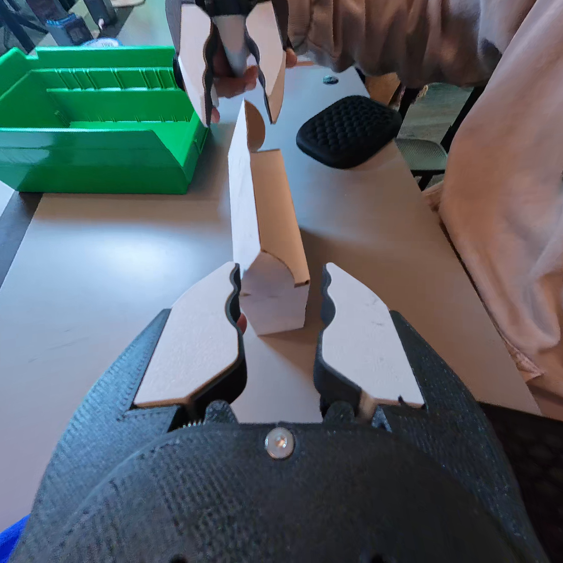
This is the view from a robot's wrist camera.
Roughly how far is the surface at (x=108, y=407) from the surface at (x=147, y=297) in the actual scene, in meters?
=> 0.247 metres
Of the surface at (x=33, y=375) and the surface at (x=343, y=365), which lies nearer to the camera?
=> the surface at (x=343, y=365)
the camera and the surface at (x=108, y=407) more than 0.13 metres apart?
=> no
Please tell me the depth of the surface at (x=194, y=134) as seen from the camera. (Unit: meters)
=> 0.337 metres
